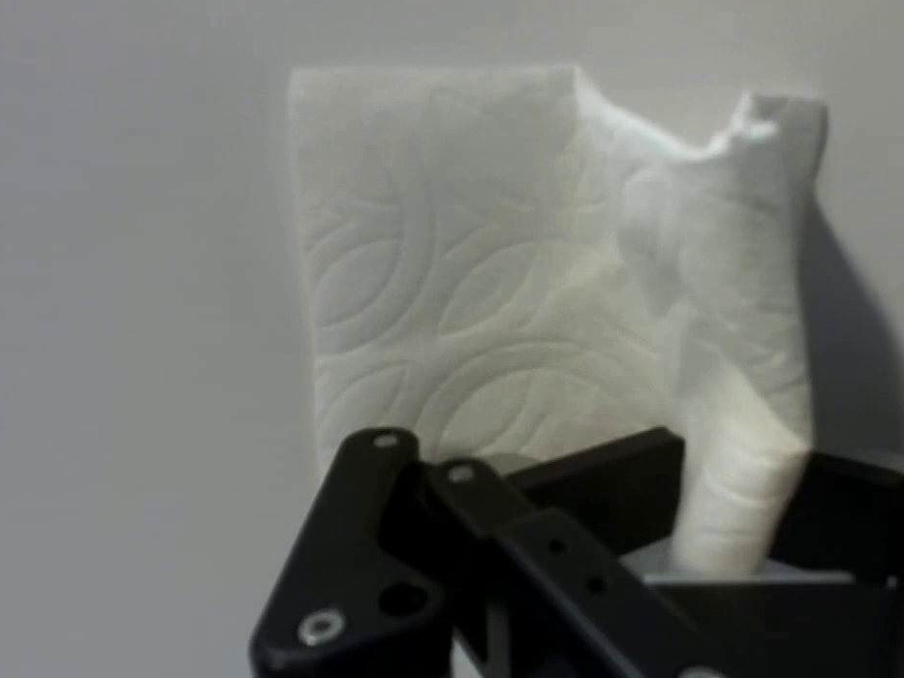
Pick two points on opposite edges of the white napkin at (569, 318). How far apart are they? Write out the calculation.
Real size ≈ 9.9 cm
Endpoints: (305, 305), (803, 330)
Size in pixels = √((803 - 305)² + (330 - 305)²) = 499 px
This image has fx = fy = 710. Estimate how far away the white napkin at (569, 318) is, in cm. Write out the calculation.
Distance = focal length · real size / size in pixels = 710 · 9.9 / 499 = 14.1 cm
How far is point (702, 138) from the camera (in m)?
0.133
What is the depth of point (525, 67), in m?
0.130
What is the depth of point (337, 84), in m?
0.130
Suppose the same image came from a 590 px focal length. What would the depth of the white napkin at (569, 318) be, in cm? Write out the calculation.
Distance = focal length · real size / size in pixels = 590 · 9.9 / 499 = 11.7 cm
